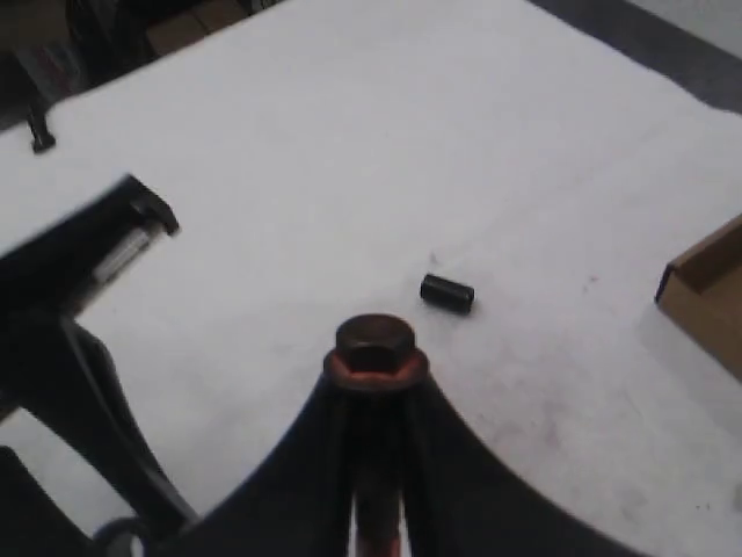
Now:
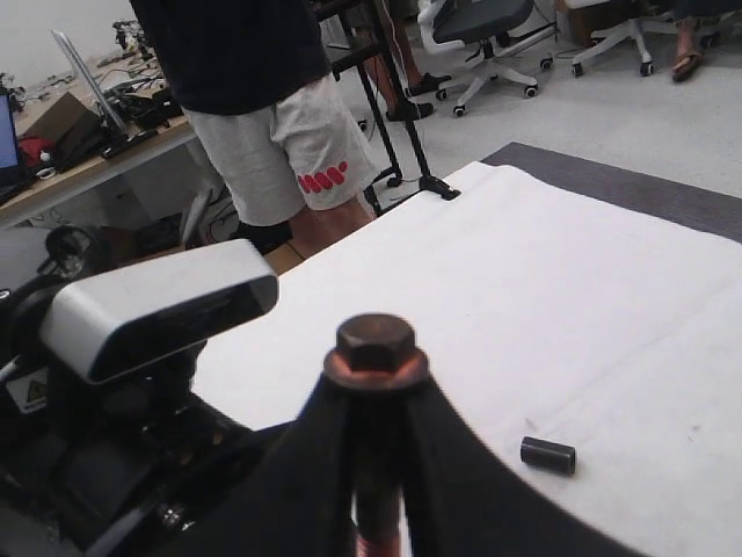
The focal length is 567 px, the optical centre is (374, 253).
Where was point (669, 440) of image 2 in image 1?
[567, 288]
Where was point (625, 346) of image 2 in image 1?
[544, 187]
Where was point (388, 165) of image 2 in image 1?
out of view
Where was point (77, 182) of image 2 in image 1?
out of view
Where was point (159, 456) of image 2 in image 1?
moved
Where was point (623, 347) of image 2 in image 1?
[541, 188]
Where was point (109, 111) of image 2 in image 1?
out of view
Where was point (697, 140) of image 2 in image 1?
out of view
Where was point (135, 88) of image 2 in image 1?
out of view
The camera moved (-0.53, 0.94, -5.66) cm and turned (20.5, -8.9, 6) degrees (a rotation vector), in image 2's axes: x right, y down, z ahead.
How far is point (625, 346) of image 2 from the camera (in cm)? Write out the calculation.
In image 1: (544, 187)
Lens distortion: small
Corrected for the turn = (544, 187) rotated by (-20.5, 8.9, -6) degrees = (653, 371)
Parallax in x = 653 - 625 = 28 px
Pixels from centre = 653 - 374 = 279 px
Depth = (focal length * move right - pixels from centre * move ahead) / parallax = (567 * (-0.53) - 279 * (-5.66)) / 28 = (-300.51 - (-1579.14)) / 28 = 1278.63 / 28 = 45.7 cm
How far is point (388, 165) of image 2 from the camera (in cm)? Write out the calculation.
In image 1: out of view, so can't triangulate
Estimated depth ~ 262.8 cm
